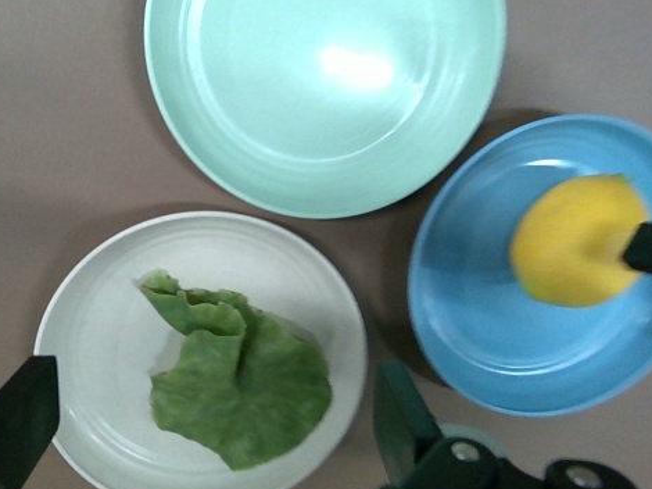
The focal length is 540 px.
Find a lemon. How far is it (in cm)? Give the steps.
Position in the image: (573, 239)
Endpoints: (579, 177), (579, 306)
Apparent span = 306 - 177 = 129 px
Actual span ≈ 6.8 cm
Distance = focal length × actual span / apparent span = 540 × 6.8 / 129 = 28.5 cm
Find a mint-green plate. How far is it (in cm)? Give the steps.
Position in the image: (323, 24)
Endpoints: (143, 31), (505, 31)
Apparent span = 505 - 143 = 362 px
Actual span ≈ 19.8 cm
Distance = focal length × actual span / apparent span = 540 × 19.8 / 362 = 29.5 cm
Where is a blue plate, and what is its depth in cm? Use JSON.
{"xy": [483, 302], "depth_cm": 34.2}
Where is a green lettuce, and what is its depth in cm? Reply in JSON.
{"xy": [240, 378], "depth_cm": 33.2}
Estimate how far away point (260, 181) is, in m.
0.310
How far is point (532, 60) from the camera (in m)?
0.332
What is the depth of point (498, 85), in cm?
33.2
